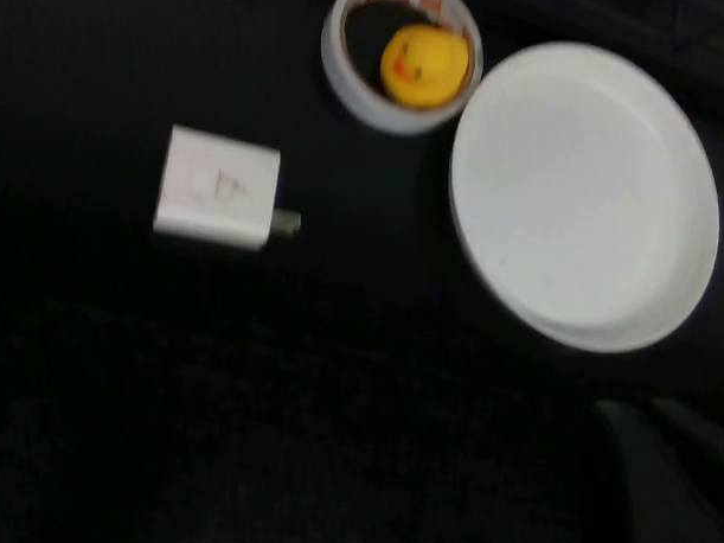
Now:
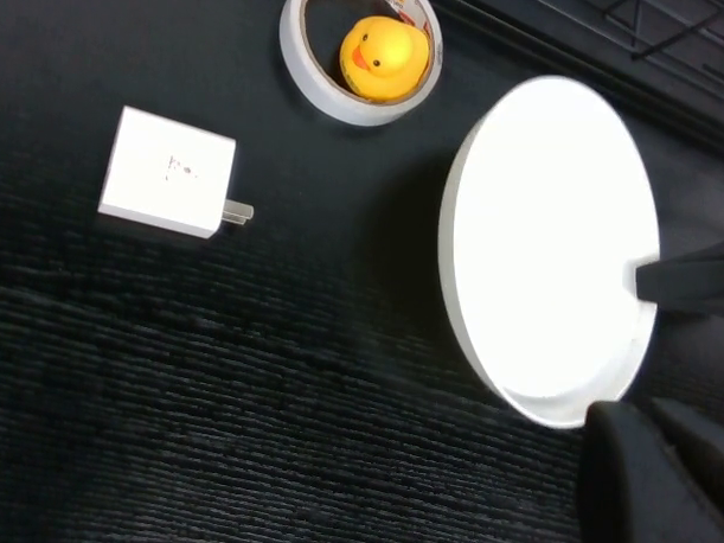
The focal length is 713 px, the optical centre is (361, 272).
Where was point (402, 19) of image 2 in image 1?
[439, 28]
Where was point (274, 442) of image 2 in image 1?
[331, 443]
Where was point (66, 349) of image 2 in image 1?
[130, 359]
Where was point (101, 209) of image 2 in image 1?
[156, 227]
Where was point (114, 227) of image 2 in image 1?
[169, 243]
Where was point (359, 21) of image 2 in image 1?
[398, 33]
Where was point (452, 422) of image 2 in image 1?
[507, 419]
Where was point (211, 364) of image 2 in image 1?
[267, 369]
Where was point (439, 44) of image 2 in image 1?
[478, 48]
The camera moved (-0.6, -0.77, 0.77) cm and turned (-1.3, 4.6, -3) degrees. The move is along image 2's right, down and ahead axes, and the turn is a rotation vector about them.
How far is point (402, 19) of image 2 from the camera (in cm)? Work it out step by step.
Match in image 1: (439, 28)
Lens distortion: small
With the camera's turn undone = (439, 28) rotated by (1.3, -4.6, 3) degrees = (395, 14)
Disparity in x = 395 − 402 = -7 px, too small to triangulate
Depth ≈ 44.1 cm
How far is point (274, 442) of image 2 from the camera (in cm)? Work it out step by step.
Match in image 1: (331, 443)
Lens distortion: small
With the camera's turn undone = (331, 443) rotated by (1.3, -4.6, 3) degrees = (265, 424)
Disparity in y = 424 − 442 = -18 px
Pixels from centre = 424 − 272 = 152 px
Depth = (focal length × move down − pixels from centre × move ahead) ÷ disparity = (713 × (-0.77) − 152 × 0.77) ÷ (-18) = (-549.01 − 117.04) ÷ (-18) = -666.05 ÷ (-18) = 37.0 cm
